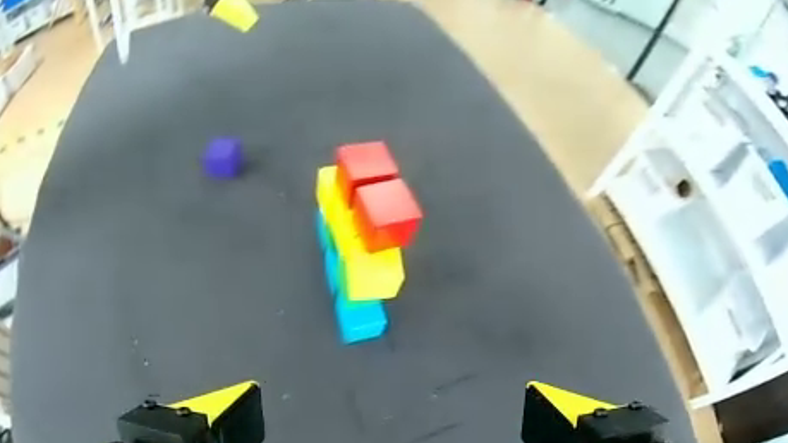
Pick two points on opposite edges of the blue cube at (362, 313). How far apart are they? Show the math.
Real size ≈ 3.5 cm
Edge pixels: (337, 320), (383, 309)
Size in pixels = √((383 - 337)² + (320 - 309)²) = 47 px
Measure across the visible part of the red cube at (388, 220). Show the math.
Real size ≈ 3.9 cm
Edge pixels: (380, 183), (394, 247)
Size in pixels = √((394 - 380)² + (247 - 183)²) = 66 px
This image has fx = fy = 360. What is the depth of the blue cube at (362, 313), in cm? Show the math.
Depth = focal length · real size / size in pixels = 360 · 3.5 / 47 = 26.8 cm
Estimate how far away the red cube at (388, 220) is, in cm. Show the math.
Depth = focal length · real size / size in pixels = 360 · 3.9 / 66 = 21.3 cm
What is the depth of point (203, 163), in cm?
34.0
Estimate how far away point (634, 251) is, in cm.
141.6
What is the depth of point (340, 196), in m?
0.239
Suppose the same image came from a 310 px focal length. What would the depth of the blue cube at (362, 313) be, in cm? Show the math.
Depth = focal length · real size / size in pixels = 310 · 3.5 / 47 = 23.1 cm
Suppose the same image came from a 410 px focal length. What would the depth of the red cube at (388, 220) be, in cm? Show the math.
Depth = focal length · real size / size in pixels = 410 · 3.9 / 66 = 24.2 cm
